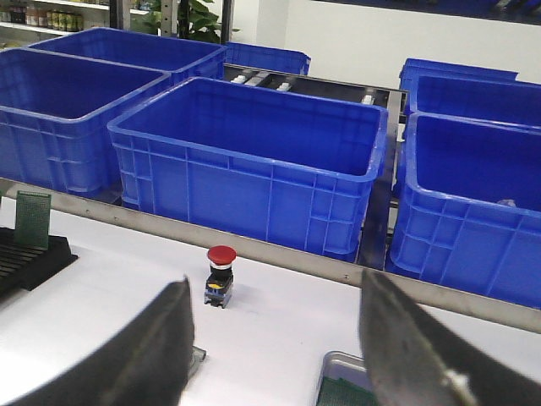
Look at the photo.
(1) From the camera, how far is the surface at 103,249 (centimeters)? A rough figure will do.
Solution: 66 centimeters
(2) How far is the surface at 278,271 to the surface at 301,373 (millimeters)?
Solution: 198 millimeters
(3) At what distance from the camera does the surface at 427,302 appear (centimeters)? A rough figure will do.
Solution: 61 centimeters
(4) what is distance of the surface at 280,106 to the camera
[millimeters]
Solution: 870 millimeters
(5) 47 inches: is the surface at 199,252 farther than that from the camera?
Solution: no
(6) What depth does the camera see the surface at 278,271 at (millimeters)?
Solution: 651 millimeters
